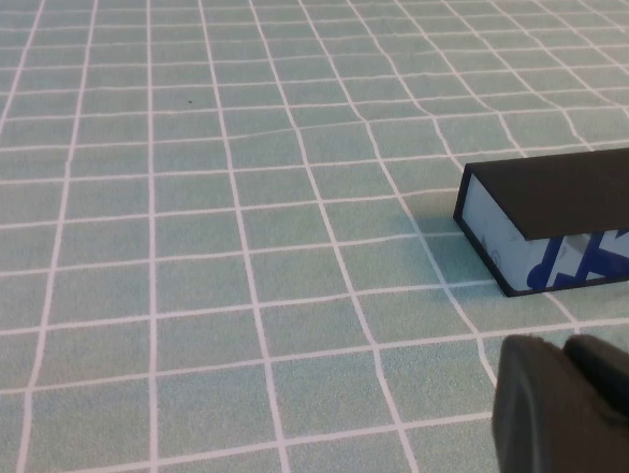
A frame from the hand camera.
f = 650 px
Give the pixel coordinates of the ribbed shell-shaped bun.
Not in this picture.
